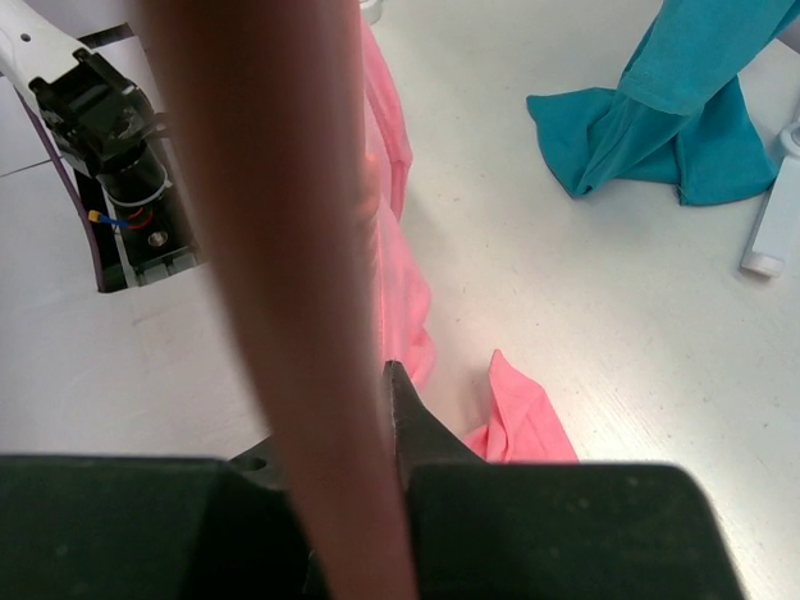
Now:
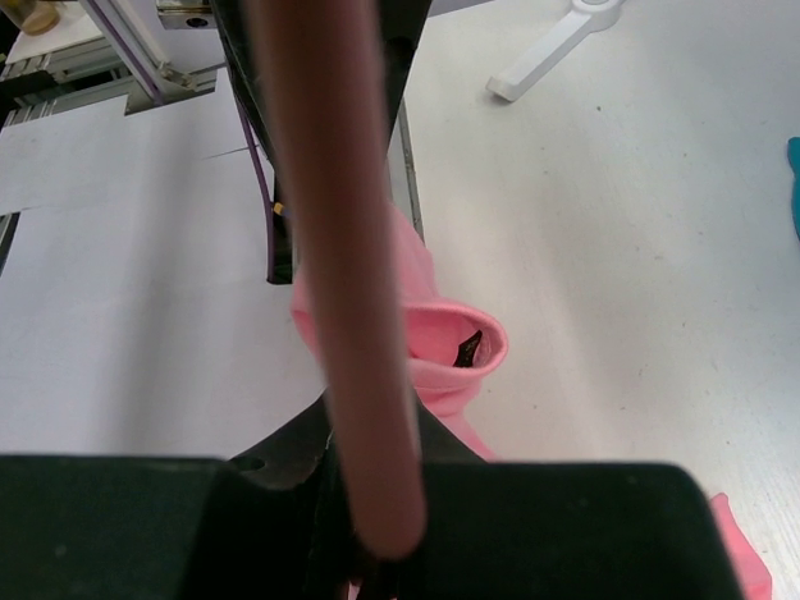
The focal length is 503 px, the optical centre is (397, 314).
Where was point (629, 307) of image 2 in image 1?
[443, 242]
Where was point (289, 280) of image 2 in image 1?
[124, 284]
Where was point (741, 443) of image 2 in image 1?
[545, 321]
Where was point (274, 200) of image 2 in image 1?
[85, 208]
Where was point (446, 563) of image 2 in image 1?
on the gripper
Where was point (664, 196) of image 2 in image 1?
[450, 151]
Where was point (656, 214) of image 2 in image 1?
[446, 166]
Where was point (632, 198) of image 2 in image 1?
[426, 157]
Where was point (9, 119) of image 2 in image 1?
out of view
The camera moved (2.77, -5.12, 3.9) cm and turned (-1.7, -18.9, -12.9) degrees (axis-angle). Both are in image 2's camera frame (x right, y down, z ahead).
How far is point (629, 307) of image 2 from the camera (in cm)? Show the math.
In image 1: (443, 242)
Lens distortion: small
Without the rotation = (443, 242) rotated by (1.7, 18.9, 12.9) degrees = (641, 252)
Disparity in y = 252 - 307 = -55 px
Pixels from centre = 252 - 314 = -62 px
Depth = (focal length · move down - pixels from centre · move ahead) / disparity = (503 · (-5.12) - (-62) · 3.9) / (-55) = (-2575.36 - (-241.8)) / (-55) = -2333.56 / (-55) = 42.4 cm
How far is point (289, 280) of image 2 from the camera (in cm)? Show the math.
In image 1: (124, 284)
Lens distortion: small
Without the rotation = (124, 284) rotated by (1.7, 18.9, 12.9) degrees = (324, 236)
Disparity in y = 236 - 280 = -44 px
Pixels from centre = 236 - 314 = -78 px
Depth = (focal length · move down - pixels from centre · move ahead) / disparity = (503 · (-5.12) - (-78) · 3.9) / (-44) = (-2575.36 - (-304.2)) / (-44) = -2271.16 / (-44) = 51.6 cm
